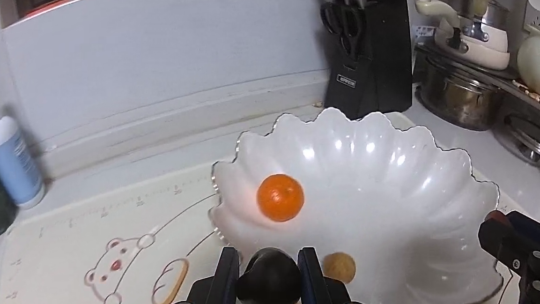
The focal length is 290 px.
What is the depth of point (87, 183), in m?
0.36
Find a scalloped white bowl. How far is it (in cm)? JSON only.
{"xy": [402, 203], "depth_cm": 31.4}
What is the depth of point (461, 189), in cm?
27.3
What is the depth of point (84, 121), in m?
0.36
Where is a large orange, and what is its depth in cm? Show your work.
Location: (280, 196)
Edges: (260, 184), (299, 210)
Size in the image = √((299 − 260)² + (210 − 184)²) = 47 px
True size ≈ 4.6 cm
Depth = focal length × true size / size in the image = 290 × 4.6 / 47 = 28.4 cm
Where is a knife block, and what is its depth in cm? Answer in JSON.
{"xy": [368, 83], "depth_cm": 42.6}
